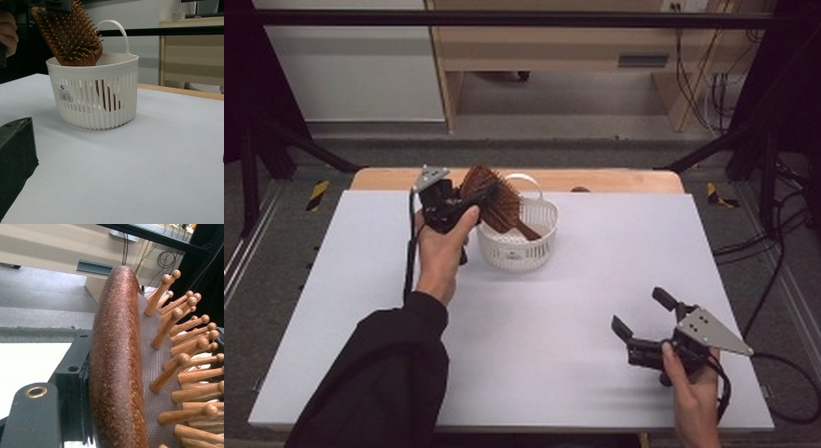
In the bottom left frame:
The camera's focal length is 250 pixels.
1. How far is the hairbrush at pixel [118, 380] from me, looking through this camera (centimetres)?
6.2 centimetres
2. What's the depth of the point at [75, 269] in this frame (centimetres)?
139.4 centimetres
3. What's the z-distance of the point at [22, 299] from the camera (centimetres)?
160.0 centimetres
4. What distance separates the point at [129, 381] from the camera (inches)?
2.4 inches
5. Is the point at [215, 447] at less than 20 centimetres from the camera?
Yes
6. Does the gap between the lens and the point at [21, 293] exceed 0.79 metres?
Yes
